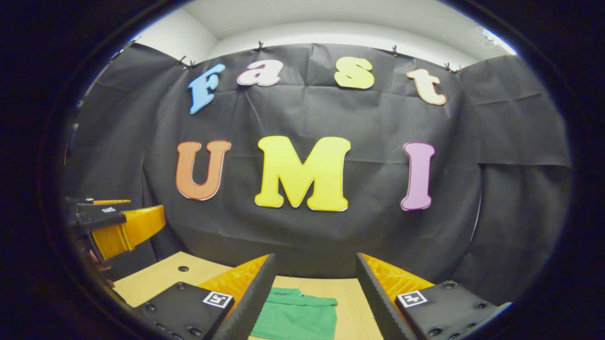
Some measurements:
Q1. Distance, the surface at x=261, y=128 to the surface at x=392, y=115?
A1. 57.8 cm.

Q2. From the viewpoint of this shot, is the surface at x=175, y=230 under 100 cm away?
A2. Yes.

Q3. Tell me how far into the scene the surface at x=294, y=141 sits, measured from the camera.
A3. 67.5 cm.

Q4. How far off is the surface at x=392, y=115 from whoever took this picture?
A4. 66.4 cm.

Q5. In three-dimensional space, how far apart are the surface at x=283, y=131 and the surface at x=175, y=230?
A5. 72.2 cm.

